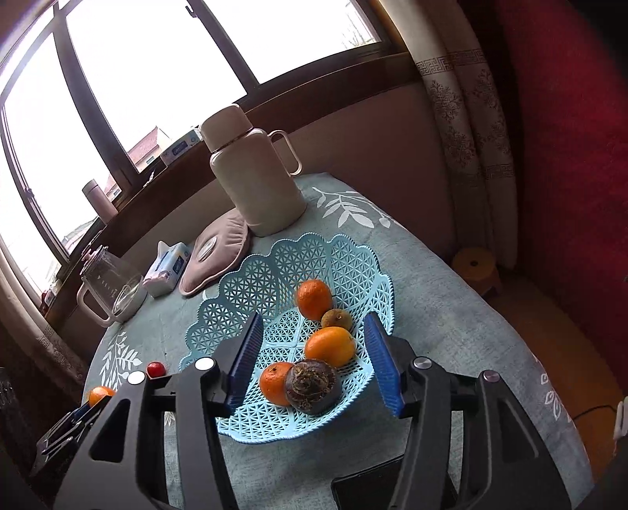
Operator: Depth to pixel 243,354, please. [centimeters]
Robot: I'd estimate 8.8 cm.
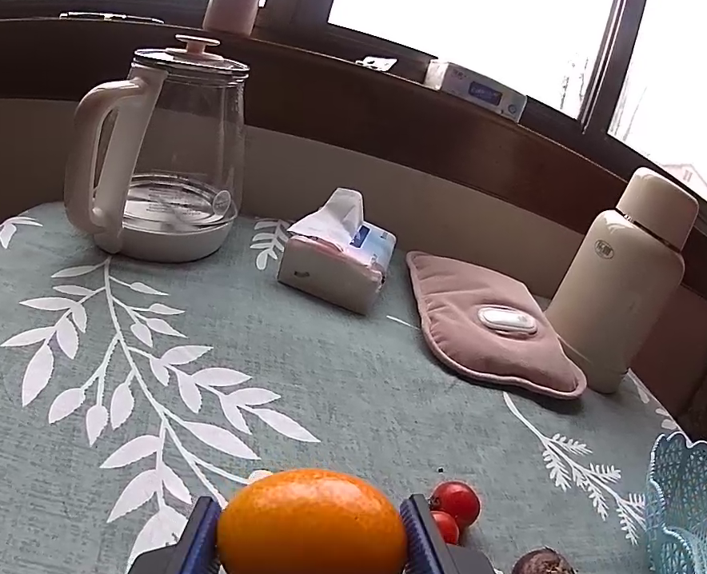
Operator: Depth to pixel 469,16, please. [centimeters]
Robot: I'd estimate 72.8 cm.
